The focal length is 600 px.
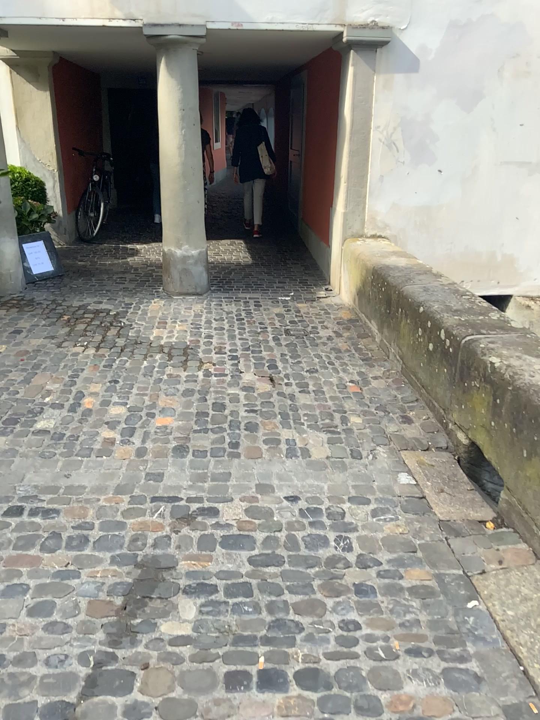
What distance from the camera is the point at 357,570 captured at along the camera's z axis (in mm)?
2271

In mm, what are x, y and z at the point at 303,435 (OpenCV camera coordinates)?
(189, 454, 3242)

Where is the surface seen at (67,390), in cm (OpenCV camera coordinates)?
(-123, 24, 365)

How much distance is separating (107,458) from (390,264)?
8.93ft

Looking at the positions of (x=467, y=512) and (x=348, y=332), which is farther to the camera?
(x=348, y=332)

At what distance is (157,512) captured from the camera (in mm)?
2551

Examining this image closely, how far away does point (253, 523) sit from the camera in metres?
2.50

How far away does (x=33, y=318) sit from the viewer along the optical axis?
4957 mm

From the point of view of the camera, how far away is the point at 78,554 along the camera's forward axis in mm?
2273

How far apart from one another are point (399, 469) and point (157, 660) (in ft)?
5.10

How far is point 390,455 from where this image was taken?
10.2 ft

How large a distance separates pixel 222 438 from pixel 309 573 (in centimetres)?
108

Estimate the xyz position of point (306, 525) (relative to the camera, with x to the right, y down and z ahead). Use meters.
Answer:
(0.16, 0.73, 2.51)

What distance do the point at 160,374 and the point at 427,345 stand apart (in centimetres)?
170

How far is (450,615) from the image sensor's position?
6.84 feet

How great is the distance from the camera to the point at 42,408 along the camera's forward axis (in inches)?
135

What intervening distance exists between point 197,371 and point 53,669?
2.35 metres

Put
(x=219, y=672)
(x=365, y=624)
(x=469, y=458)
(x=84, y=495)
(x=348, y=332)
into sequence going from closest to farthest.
1. (x=219, y=672)
2. (x=365, y=624)
3. (x=84, y=495)
4. (x=469, y=458)
5. (x=348, y=332)

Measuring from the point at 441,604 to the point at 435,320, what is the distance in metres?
1.69

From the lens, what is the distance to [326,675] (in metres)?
1.83

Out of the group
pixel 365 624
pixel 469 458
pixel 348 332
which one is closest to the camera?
pixel 365 624

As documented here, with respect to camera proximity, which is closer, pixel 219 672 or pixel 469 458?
pixel 219 672

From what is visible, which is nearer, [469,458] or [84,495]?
[84,495]
